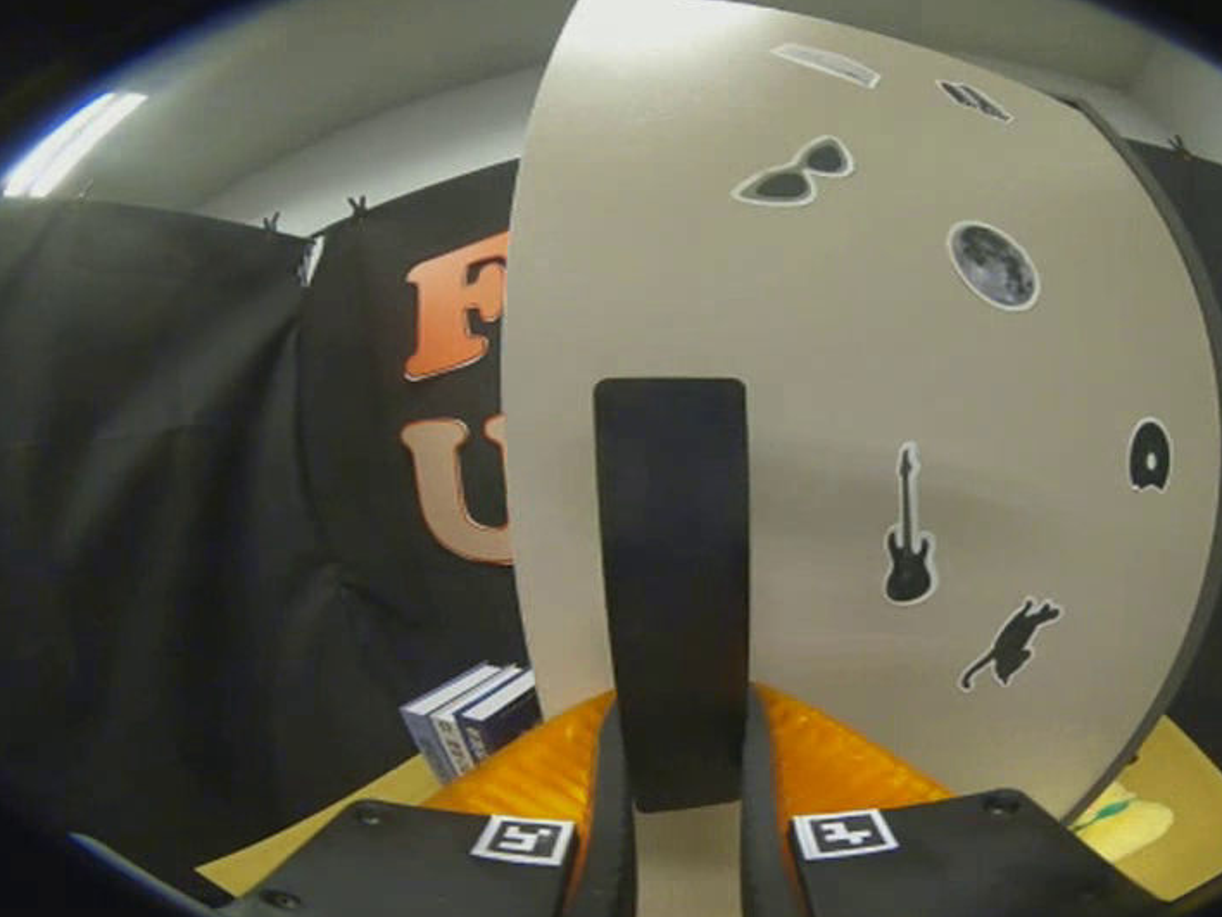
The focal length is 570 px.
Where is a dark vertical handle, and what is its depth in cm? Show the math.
Pixel: (668, 417)
Endpoints: (607, 596), (750, 590)
Apparent span = √((750 - 607)² + (596 - 590)²) = 143 px
True span ≈ 3.1 cm
Depth = focal length × true span / apparent span = 570 × 3.1 / 143 = 12.4 cm
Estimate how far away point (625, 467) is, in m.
0.115
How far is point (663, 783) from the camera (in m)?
0.126
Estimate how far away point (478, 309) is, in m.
0.896
